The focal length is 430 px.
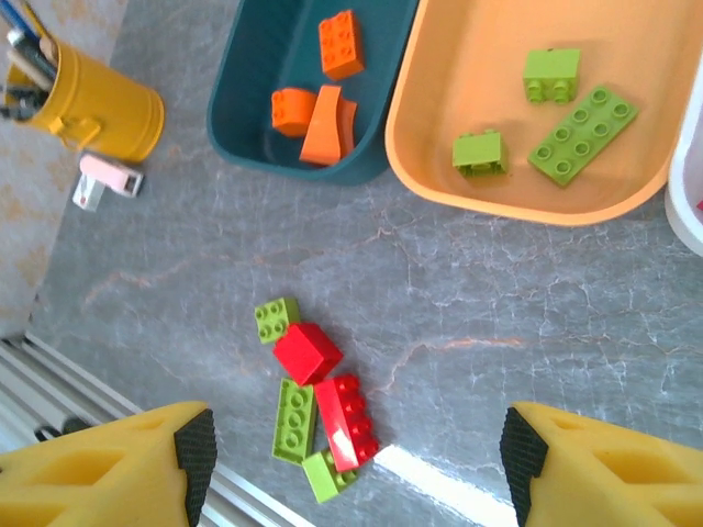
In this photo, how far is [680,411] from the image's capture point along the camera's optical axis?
0.247 metres

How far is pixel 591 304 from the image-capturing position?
27.4cm

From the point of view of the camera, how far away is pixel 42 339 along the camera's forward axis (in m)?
0.535

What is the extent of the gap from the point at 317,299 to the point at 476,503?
190 millimetres

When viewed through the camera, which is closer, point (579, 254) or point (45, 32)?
point (579, 254)

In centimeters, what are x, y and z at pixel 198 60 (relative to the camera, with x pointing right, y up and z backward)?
(-17.6, 22.2, -47.5)

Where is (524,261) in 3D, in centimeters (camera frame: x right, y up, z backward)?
(11.6, -0.1, -29.6)

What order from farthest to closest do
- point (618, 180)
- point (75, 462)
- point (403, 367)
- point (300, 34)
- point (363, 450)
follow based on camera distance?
1. point (300, 34)
2. point (403, 367)
3. point (363, 450)
4. point (618, 180)
5. point (75, 462)

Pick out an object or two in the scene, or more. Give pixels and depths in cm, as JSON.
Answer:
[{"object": "small pale block", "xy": [88, 192], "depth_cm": 50.6}, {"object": "bare tabletop", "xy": [527, 329], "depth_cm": 28.9}]

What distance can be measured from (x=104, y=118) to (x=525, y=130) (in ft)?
1.302

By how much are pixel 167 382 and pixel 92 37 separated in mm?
493

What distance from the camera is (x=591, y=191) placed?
10.98 inches

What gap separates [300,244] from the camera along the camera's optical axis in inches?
14.97

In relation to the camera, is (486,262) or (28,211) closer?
(486,262)

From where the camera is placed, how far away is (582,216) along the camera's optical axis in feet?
0.731

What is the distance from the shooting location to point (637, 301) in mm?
263

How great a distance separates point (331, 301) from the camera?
0.359 metres

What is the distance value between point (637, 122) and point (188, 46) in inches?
17.90
